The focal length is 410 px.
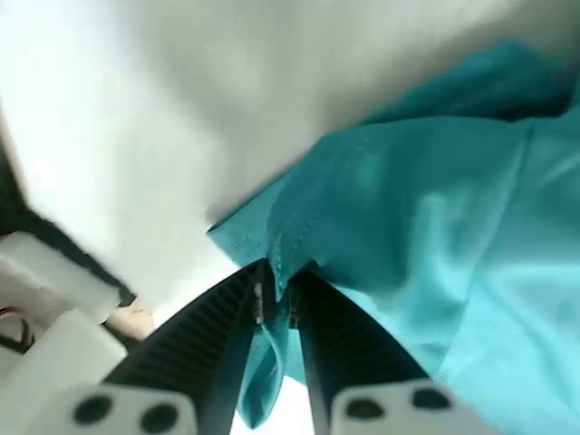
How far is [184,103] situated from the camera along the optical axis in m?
0.135

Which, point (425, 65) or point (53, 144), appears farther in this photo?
point (53, 144)

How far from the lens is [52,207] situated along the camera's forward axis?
0.585ft

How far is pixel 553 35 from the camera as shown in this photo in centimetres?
9.9

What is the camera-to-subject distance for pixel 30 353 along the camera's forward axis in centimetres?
18.2

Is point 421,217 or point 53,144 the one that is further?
point 53,144

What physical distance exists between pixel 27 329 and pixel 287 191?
160 mm

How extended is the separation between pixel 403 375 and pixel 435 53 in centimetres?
8.1

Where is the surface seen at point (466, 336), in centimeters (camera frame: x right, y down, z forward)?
(5.8, 4.1, 14.1)

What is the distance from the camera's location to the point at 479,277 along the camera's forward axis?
0.124m

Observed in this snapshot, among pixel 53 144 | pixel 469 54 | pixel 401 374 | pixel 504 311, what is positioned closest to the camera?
pixel 401 374

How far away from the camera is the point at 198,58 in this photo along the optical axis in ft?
0.411

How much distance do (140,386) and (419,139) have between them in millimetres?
89

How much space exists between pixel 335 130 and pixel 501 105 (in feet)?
0.150

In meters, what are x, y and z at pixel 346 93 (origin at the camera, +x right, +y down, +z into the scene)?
(0.014, -0.036, 0.120)

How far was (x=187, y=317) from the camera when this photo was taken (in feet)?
0.343

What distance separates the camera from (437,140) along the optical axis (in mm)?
109

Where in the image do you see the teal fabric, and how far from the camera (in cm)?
(435,227), 11.8 cm
